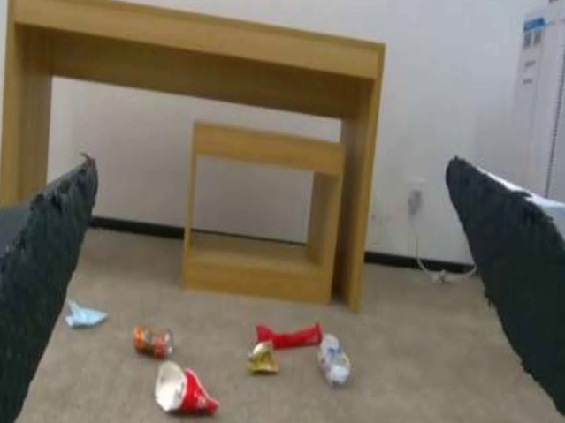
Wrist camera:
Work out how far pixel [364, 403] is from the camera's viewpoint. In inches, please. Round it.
The range from the camera to pixel [364, 403] is 44 in.

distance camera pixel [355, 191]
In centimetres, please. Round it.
The depth of pixel [355, 191] is 165 cm.

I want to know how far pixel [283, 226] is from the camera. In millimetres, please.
The estimated depth of pixel [283, 226] from the camera is 2191 mm.

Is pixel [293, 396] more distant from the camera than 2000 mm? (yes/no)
No.

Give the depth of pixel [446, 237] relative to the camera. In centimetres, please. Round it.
The camera sees pixel [446, 237] at a depth of 237 cm.

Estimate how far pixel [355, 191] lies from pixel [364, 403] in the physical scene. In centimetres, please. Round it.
The Euclidean distance from pixel [364, 403] to pixel [355, 191] measures 67 cm.

